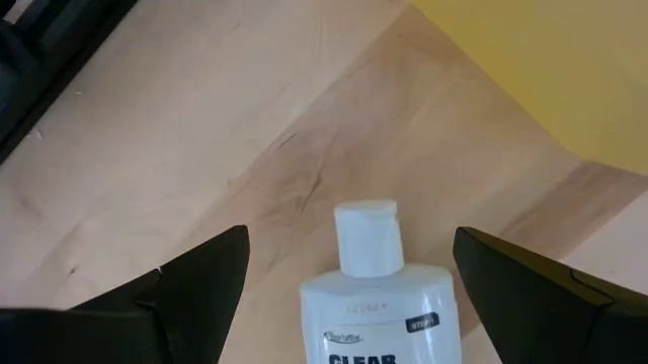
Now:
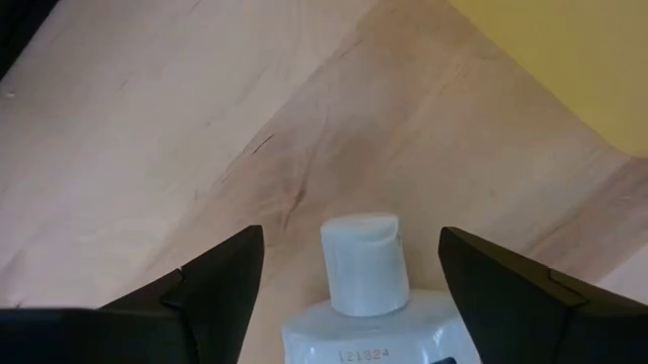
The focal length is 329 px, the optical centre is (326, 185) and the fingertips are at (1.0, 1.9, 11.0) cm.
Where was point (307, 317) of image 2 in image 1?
[320, 279]
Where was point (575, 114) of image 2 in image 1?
[539, 125]
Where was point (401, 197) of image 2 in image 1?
[399, 186]
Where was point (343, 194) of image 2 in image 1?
[353, 183]
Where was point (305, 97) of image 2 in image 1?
[321, 106]
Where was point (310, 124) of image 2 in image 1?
[326, 127]
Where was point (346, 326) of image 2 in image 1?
[352, 285]
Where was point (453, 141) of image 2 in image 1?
[442, 142]
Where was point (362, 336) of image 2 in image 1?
[365, 293]
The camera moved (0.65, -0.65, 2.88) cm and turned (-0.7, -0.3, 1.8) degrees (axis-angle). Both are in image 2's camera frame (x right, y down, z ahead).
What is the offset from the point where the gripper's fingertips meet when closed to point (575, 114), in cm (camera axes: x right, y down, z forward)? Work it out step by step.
Same point in image 1: (539, 125)
Lens distortion: small
Corrected for the turn = (539, 125) rotated by (0.7, 0.3, -1.8) degrees = (540, 114)
Parallax in x = 540 - 575 = -35 px
Pixels from centre = 540 - 326 = 214 px
Depth = (focal length * move right - pixels from centre * move ahead) / parallax = (329 * 0.65 - 214 * 2.88) / (-35) = (213.85 - 616.32) / (-35) = -402.47 / (-35) = 11.5 cm
Right of the camera = (x - centre x) * depth / focal length = (575 - 326) * 11.5 / 329 = 8.7 cm
Down from the camera = (y - centre y) * depth / focal length = (114 - 185) * 11.5 / 329 = -2.5 cm
From the fingertips = (right, down, depth) - fingertips = (8.7, -2.5, 11.5) - (1.0, 1.9, 11.0) = (7.7, -4.4, 0.5) cm
Would closing now pinch that exact spot? no
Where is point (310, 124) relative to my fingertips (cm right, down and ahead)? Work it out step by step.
Same point in image 1: (326, 127)
Lens distortion: small
Corrected for the turn = (326, 127) rotated by (0.7, 0.3, -1.8) degrees = (326, 123)
Parallax in x = 326 - 310 = 16 px
Pixels from centre = 326 - 326 = 0 px
Depth = (focal length * move right - pixels from centre * move ahead) / parallax = (329 * 0.65 - 0 * 2.88) / 16 = (213.85 - 0) / 16 = 213.85 / 16 = 13.4 cm
Right of the camera = (x - centre x) * depth / focal length = (310 - 326) * 13.4 / 329 = -0.7 cm
Down from the camera = (y - centre y) * depth / focal length = (124 - 185) * 13.4 / 329 = -2.5 cm
From the fingertips = (right, down, depth) - fingertips = (-0.7, -2.5, 13.4) - (1.0, 1.9, 11.0) = (-1.7, -4.4, 2.4) cm
Would closing now pinch that exact spot? no
